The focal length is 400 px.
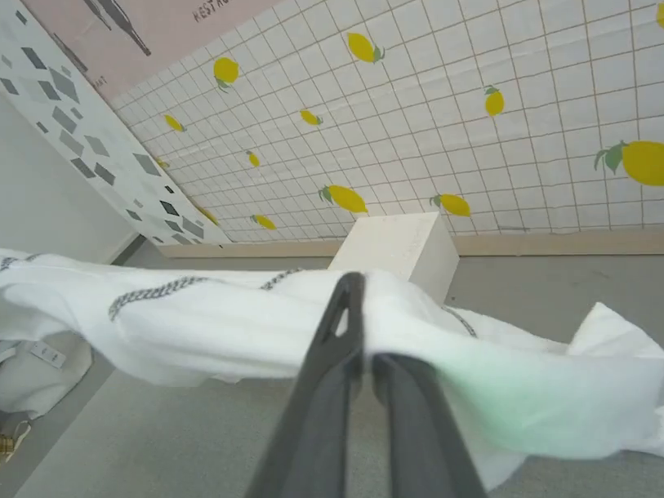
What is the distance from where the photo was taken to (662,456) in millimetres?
217

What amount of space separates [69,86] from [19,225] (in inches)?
36.36

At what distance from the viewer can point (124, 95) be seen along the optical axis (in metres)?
1.048

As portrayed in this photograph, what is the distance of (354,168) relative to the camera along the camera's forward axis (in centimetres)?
87.2

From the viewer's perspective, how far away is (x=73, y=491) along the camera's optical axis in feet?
1.455

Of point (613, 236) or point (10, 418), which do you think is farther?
point (10, 418)

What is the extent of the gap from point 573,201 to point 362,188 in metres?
0.422

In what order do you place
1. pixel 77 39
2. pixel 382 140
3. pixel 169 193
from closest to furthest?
pixel 382 140 < pixel 77 39 < pixel 169 193

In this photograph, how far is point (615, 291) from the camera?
25.96 inches

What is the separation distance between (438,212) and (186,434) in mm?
632

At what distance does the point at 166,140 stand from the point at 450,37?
82.3 cm

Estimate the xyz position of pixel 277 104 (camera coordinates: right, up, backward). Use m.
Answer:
(-0.113, 0.298, -0.835)

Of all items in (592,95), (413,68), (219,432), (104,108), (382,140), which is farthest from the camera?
(104,108)

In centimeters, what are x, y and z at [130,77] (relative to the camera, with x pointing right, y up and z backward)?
(-48.8, 41.4, -98.3)

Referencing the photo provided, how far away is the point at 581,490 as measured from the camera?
0.222 meters

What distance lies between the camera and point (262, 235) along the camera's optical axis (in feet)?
4.151

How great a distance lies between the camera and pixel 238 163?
1.048 meters

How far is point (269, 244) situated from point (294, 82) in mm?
612

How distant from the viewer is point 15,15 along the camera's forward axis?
101.4cm

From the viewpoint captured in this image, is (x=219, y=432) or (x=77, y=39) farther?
(x=77, y=39)

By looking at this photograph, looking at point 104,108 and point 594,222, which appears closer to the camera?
point 594,222

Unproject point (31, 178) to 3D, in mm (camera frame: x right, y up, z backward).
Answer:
(-1291, 304, -1754)

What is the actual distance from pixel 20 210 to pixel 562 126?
6.652 feet
